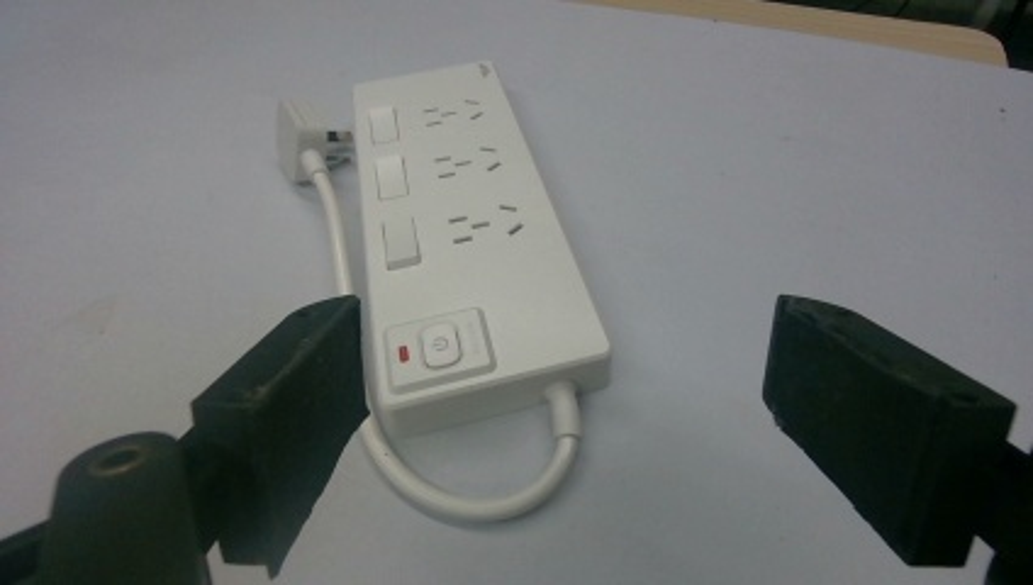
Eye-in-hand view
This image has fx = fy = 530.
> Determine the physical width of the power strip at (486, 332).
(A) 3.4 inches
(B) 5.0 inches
(A)
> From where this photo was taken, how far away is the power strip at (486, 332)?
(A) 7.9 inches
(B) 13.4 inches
(A)
